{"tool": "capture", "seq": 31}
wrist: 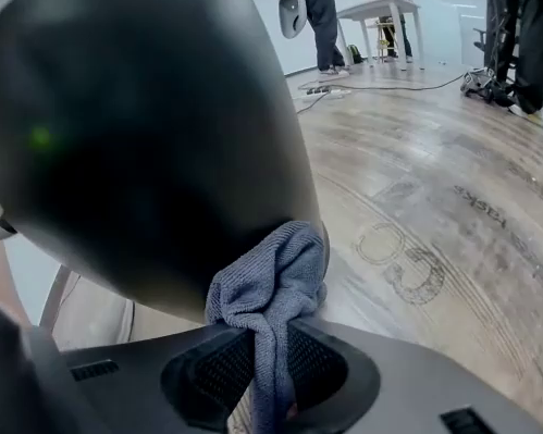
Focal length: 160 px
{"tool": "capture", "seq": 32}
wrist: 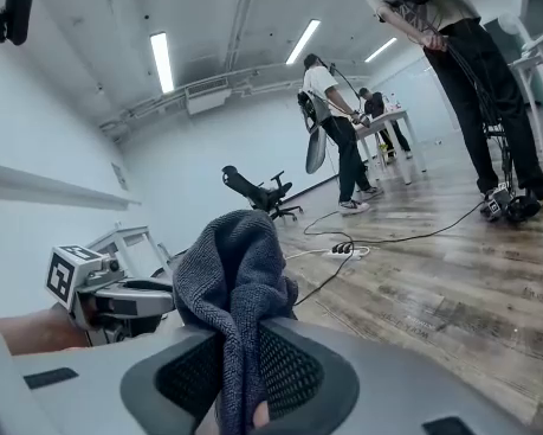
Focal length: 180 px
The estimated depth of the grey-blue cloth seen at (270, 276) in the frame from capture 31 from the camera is 95 millimetres.
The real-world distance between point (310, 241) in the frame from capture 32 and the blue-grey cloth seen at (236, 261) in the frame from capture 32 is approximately 1441 millimetres.
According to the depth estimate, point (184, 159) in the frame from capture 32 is 3416 millimetres from the camera.
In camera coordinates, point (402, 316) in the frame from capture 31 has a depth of 113 millimetres.
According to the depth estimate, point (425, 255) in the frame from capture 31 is 141 millimetres from the camera.
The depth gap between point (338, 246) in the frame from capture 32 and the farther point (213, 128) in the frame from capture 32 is 2472 millimetres.
